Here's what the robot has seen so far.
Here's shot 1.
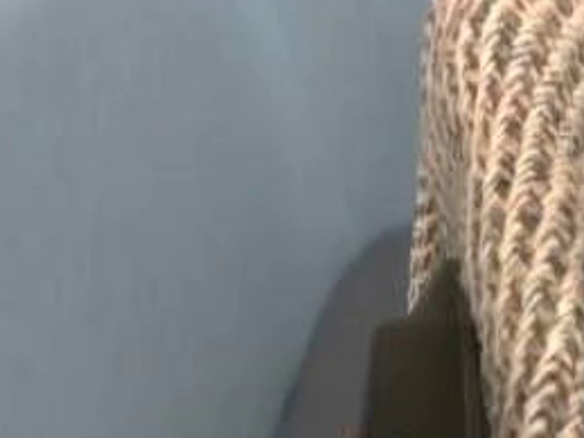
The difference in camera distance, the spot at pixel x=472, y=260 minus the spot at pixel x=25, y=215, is -37.9 cm.
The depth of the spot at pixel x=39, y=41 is 51.8 cm.
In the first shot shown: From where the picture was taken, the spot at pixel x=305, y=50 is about 68.2 cm away.
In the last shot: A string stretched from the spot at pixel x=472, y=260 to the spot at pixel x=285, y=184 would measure 58.0 cm.
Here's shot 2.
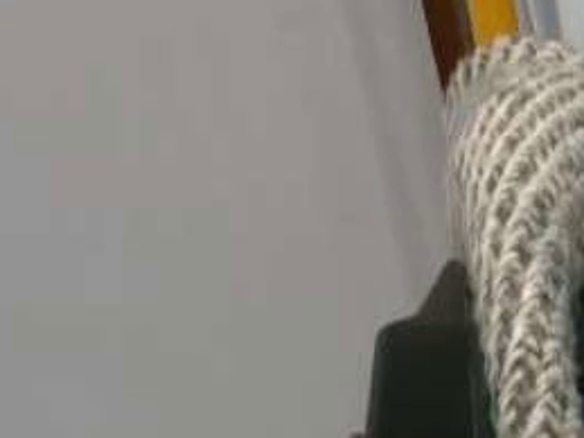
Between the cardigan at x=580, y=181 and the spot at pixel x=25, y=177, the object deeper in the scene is the spot at pixel x=25, y=177.
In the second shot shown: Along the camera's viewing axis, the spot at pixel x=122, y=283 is 64.1 cm out.
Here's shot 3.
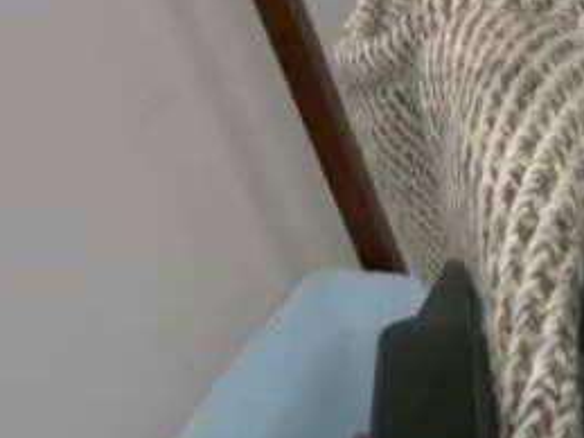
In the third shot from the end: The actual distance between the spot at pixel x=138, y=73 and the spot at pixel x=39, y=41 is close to 7.4 cm.
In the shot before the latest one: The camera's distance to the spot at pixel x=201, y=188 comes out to 69.9 cm.
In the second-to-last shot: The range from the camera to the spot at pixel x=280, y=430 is 72.9 cm.
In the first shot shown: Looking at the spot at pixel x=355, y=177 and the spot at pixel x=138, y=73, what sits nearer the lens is the spot at pixel x=138, y=73.
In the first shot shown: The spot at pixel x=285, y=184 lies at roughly 69.8 cm from the camera.
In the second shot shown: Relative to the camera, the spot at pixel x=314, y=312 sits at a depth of 77.4 cm.
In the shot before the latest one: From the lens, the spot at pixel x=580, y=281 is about 11.7 cm away.
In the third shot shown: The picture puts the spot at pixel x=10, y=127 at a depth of 67.5 cm.
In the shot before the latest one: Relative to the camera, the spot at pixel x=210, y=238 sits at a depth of 70.1 cm.
